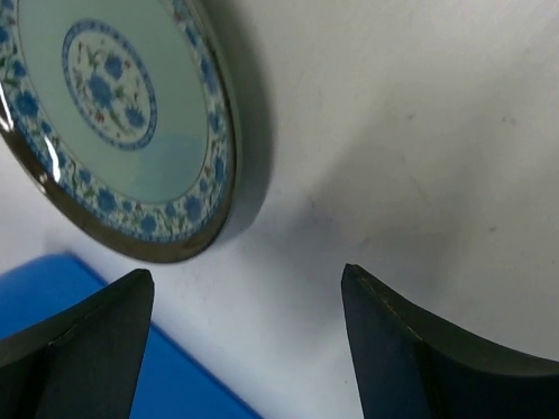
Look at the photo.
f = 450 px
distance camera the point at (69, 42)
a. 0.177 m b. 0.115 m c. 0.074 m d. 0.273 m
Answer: a
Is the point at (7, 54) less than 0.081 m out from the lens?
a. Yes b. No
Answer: b
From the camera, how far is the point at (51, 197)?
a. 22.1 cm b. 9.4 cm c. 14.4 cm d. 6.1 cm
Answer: a
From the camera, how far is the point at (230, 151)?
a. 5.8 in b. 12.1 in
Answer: a
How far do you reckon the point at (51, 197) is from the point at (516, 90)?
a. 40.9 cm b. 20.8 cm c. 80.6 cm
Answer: b
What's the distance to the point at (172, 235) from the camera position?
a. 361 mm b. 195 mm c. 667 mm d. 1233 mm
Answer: b
